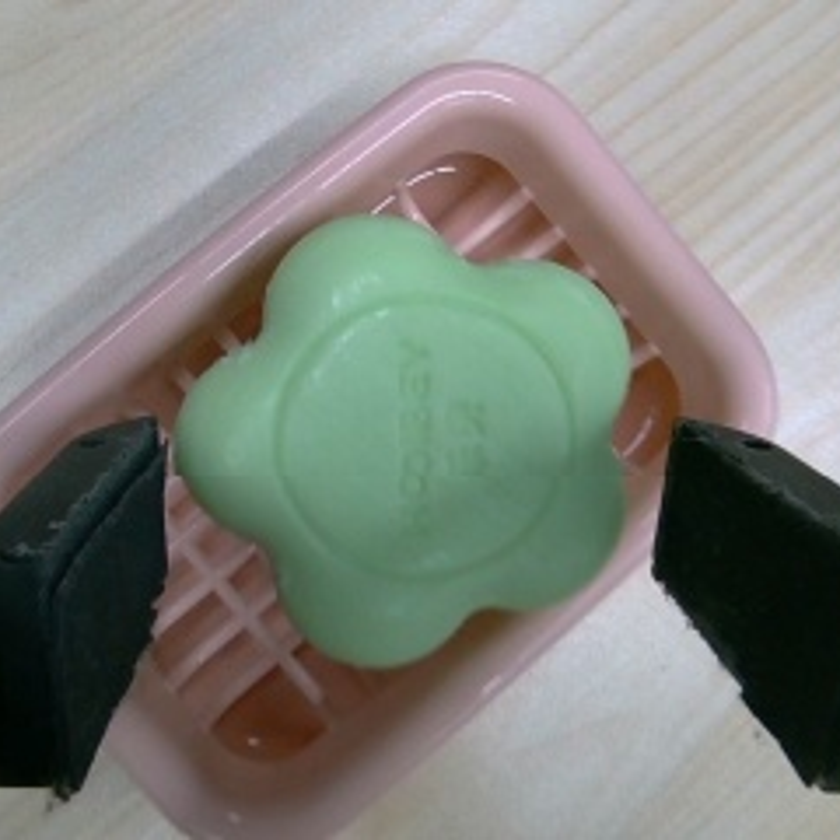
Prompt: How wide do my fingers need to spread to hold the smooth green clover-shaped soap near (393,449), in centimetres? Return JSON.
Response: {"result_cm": 5.6}

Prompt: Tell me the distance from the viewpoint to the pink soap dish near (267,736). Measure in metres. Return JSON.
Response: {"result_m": 0.131}

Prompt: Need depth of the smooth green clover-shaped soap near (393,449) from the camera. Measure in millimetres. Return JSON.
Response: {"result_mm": 100}

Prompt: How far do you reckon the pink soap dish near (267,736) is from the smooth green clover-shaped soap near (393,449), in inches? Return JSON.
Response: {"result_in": 2.5}

